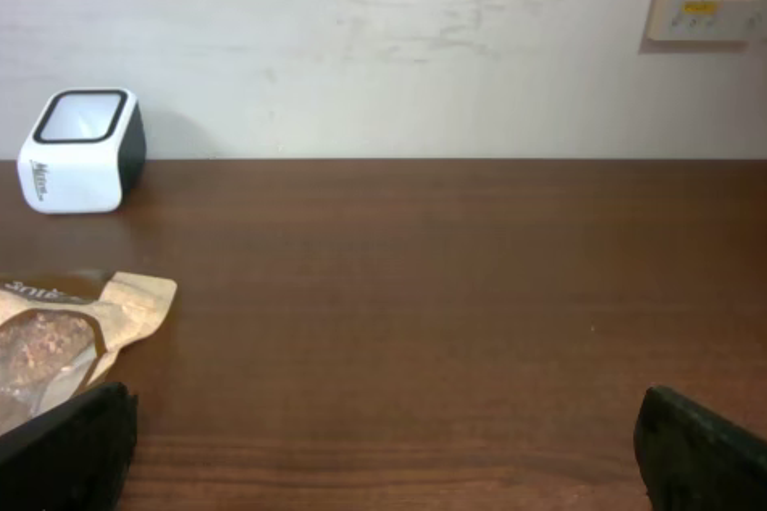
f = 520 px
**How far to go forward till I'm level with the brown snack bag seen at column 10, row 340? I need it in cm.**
16.9 cm.

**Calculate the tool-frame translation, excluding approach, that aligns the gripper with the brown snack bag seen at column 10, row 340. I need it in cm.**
21.7 cm left and 11.7 cm down.

